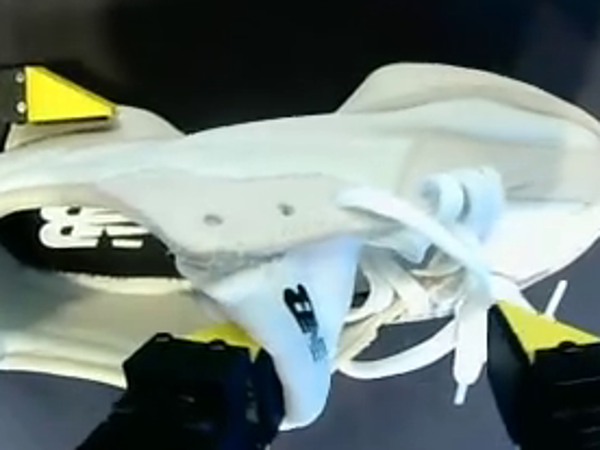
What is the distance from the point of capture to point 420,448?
296 mm

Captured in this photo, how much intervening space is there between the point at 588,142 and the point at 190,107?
168 millimetres

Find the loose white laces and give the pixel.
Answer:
(422, 255)

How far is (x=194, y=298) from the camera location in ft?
0.605

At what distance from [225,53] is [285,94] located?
0.106 ft

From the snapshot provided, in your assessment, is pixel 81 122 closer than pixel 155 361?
No

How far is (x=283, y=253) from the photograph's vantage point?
0.103 metres

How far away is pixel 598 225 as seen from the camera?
0.546ft

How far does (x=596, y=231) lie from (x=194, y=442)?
6.97 inches

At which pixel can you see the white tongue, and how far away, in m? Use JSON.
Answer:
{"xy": [290, 333], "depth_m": 0.104}

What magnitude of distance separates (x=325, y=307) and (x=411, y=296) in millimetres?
37

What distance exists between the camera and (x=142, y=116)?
0.596 feet

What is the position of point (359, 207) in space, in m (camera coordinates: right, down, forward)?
(0.014, -0.004, 0.108)

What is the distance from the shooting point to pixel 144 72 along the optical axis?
18.4cm

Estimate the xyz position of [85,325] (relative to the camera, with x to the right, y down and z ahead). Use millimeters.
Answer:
(-84, 42, 163)

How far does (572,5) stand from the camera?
17.9 centimetres

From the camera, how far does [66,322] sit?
0.524 feet

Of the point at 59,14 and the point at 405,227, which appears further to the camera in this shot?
the point at 59,14

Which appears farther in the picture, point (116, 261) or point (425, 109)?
point (116, 261)
